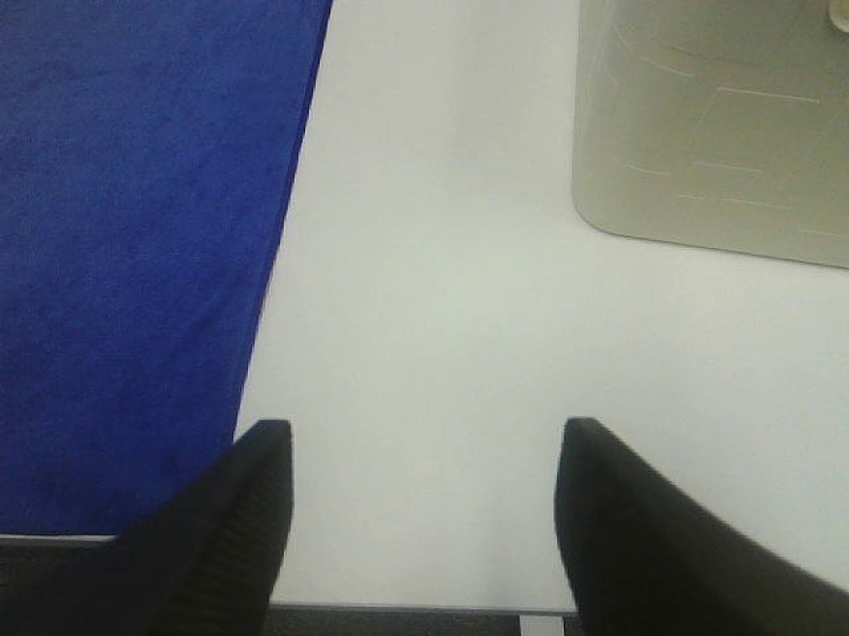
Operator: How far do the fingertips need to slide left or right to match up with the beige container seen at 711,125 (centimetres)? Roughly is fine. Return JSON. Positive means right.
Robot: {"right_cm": 15}
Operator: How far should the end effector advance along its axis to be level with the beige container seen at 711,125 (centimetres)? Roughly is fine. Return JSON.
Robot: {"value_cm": 24}
